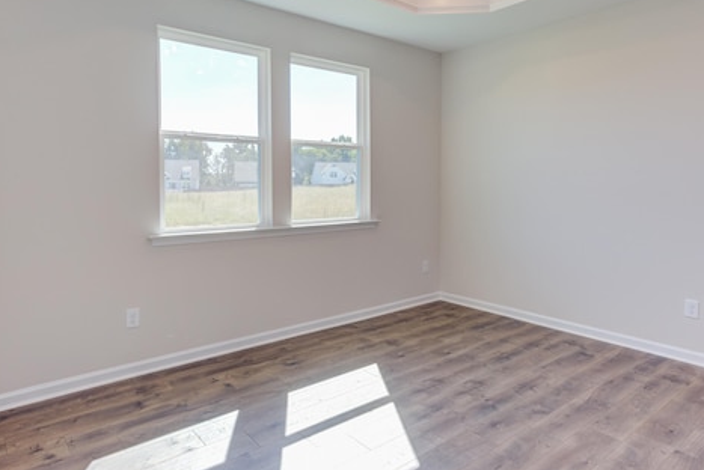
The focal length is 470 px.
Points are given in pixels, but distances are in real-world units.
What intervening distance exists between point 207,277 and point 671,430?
2.86 metres

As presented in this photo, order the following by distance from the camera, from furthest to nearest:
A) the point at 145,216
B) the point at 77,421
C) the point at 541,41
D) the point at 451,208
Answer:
the point at 451,208
the point at 541,41
the point at 145,216
the point at 77,421

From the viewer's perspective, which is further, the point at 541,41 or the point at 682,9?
the point at 541,41

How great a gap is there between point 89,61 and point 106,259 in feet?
3.88

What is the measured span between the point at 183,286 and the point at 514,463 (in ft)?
7.43

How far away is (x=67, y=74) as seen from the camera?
2.69 m

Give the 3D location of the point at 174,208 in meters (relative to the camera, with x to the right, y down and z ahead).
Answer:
(-1.19, -0.18, 3.20)

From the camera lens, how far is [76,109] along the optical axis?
2744 millimetres

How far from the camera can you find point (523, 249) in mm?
4147

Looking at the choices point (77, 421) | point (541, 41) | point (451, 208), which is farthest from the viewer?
point (451, 208)

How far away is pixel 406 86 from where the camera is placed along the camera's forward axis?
14.4 feet

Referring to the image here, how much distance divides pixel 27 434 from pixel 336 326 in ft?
7.21

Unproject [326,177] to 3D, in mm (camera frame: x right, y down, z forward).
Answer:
(-215, -505, 4025)

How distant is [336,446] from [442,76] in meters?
3.66

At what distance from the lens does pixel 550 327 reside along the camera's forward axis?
3.96 m

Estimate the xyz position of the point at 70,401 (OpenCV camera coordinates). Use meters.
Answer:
(-1.56, 0.92, 2.76)

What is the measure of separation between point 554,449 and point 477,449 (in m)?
0.36

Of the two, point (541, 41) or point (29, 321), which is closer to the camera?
point (29, 321)

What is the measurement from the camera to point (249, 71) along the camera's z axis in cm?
347

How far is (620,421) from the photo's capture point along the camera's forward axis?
2452mm

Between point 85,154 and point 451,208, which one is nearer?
point 85,154

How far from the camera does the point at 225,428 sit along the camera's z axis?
8.03 feet

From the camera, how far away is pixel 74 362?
2.88 metres
